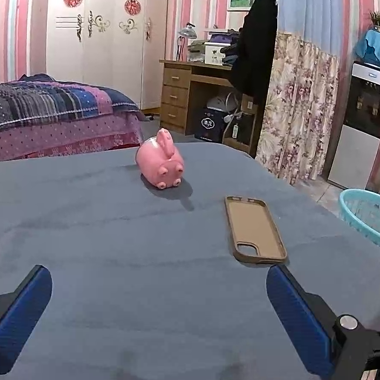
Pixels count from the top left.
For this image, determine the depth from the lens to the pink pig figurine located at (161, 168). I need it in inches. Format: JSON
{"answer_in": 17.1}
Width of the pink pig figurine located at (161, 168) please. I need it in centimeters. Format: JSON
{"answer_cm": 7.7}
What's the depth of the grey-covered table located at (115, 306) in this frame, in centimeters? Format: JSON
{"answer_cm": 24.2}
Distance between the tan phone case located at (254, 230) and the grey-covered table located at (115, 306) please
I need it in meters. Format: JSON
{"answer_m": 0.226}
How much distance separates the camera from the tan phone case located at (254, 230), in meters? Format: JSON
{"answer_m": 0.362}
